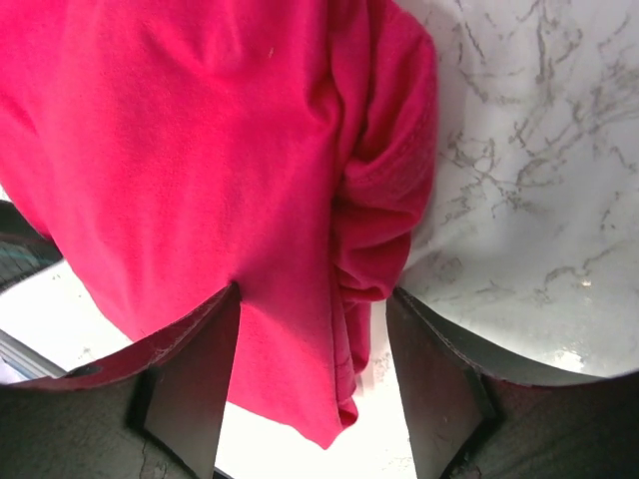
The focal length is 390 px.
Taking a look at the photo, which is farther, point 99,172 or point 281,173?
point 99,172

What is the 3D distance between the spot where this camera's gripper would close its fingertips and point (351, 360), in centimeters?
3.0

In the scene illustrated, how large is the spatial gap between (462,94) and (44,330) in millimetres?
513

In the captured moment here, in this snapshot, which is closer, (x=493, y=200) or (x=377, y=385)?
(x=493, y=200)

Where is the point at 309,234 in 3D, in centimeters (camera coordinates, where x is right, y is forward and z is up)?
(-0.3, 11.8, 0.2)

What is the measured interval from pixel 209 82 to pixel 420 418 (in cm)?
11.3

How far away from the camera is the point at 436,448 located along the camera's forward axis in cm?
9.2

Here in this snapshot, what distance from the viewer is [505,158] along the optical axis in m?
0.107

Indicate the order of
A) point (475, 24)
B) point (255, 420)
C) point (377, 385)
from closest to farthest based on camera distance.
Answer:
1. point (475, 24)
2. point (377, 385)
3. point (255, 420)

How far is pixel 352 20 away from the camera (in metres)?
0.097

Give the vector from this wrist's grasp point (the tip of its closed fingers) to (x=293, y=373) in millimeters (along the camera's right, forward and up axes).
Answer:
(-8, 5, -32)

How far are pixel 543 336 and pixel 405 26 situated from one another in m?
0.104

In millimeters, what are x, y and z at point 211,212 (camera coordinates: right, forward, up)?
(-36, 133, 10)

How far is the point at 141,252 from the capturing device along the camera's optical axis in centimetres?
15.8

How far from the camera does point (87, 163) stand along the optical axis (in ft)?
0.481

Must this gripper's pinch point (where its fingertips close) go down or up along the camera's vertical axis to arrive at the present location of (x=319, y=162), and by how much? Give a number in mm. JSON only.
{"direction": "up", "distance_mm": 42}

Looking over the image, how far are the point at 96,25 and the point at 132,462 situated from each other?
124mm

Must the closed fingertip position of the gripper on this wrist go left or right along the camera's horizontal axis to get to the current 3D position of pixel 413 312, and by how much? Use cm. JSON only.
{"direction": "right", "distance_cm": 3.0}

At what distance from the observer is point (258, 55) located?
0.344ft

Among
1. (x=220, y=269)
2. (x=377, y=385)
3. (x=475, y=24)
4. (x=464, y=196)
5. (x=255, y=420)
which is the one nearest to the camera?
(x=475, y=24)

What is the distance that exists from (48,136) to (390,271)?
0.471 feet

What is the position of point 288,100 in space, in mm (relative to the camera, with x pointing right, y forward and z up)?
(-8, 106, 38)

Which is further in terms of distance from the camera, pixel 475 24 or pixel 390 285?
pixel 390 285

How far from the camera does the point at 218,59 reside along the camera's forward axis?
10.9 cm

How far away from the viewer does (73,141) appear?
0.145m

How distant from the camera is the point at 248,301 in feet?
0.474

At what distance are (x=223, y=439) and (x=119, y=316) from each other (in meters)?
0.175
